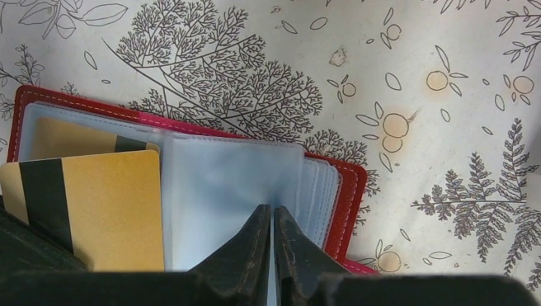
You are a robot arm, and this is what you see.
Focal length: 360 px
Let me know the depth of the surface at (343,217). [millimetres] Answer in a sentence. I'd say 152 mm.
quick check: the surface at (3,191) or the surface at (422,39) closer to cam? Answer in a sentence. Pretty sure it's the surface at (3,191).
the depth at the surface at (449,126) in millimetres? Tell me briefly. About 147 mm from the camera.
What's the range from the camera to the surface at (116,13) in millimetres? Tell me briefly. 155 mm, roughly.
Length of the straight line joining the surface at (116,13) and the surface at (30,72) in millimetres? Tell me briefly. About 49 mm apart.
How far does the camera sit from the surface at (30,72) in millimetres? Answer in a sentence. The depth is 162 mm.
